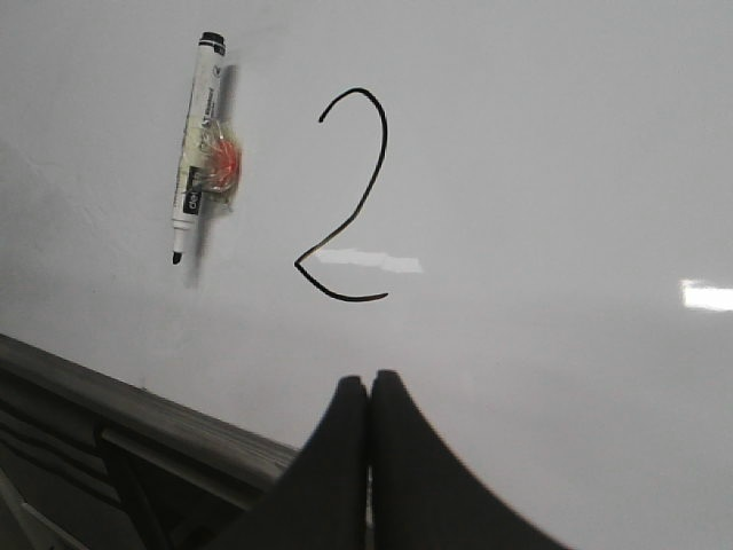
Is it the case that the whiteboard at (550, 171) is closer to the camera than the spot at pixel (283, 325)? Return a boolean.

True

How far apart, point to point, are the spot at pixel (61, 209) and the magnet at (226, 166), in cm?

20.5 centimetres

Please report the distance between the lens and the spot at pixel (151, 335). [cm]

38.2 centimetres

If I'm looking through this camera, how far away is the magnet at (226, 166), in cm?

34.2 centimetres

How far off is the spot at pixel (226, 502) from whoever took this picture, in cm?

34.4 centimetres

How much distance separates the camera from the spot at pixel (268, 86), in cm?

33.8 centimetres

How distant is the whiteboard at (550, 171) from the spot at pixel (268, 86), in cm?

18.2 centimetres

